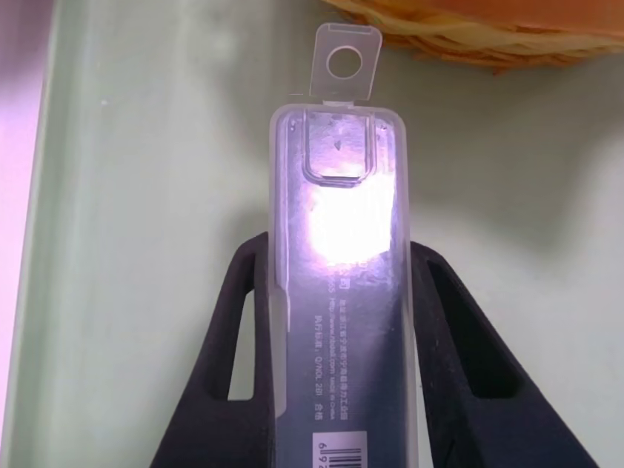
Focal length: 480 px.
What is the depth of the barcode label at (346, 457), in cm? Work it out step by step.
Actual size: about 1.4 cm
Endpoints: (312, 457), (367, 457)
Apparent size = 367 - 312 = 55 px
Depth = focal length * actual size / apparent size = 480 * 1.4 / 55 = 12.2 cm
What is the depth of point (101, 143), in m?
0.174
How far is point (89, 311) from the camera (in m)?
0.163
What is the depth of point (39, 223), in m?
0.166
